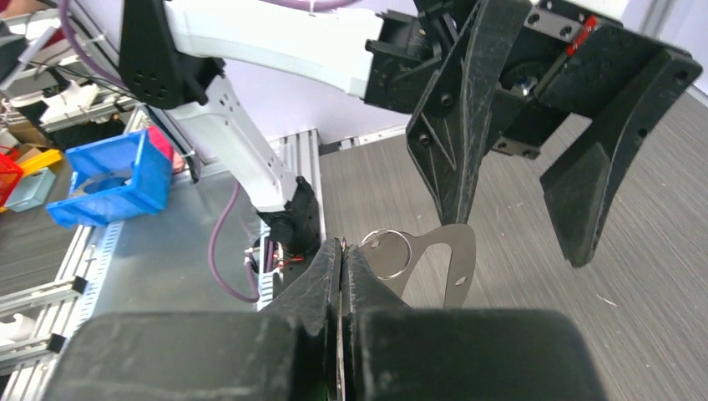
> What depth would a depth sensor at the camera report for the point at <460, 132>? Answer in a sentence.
Looking through the camera, the point at <460, 132> is about 19.1 centimetres away.
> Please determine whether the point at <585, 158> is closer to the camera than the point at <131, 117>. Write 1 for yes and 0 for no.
1
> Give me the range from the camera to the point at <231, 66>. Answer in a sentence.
The camera depth at the point at <231, 66> is 70.2 centimetres.
